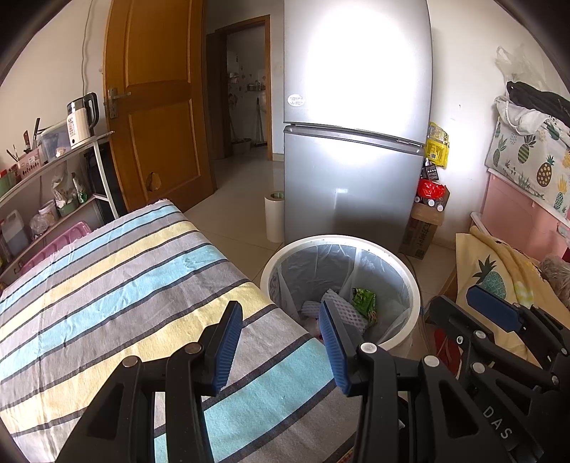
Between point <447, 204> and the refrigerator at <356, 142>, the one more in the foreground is the refrigerator at <356, 142>.
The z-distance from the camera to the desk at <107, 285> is 24.3 centimeters.
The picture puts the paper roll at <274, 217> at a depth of 109.3 centimeters.
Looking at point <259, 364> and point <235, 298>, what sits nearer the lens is point <259, 364>.
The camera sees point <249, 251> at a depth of 113.1 centimeters.
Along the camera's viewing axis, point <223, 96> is 238.9 centimeters out.
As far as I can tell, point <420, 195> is 85.7 centimeters from the camera.
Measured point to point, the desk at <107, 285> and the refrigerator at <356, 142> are 71.5 centimeters apart.
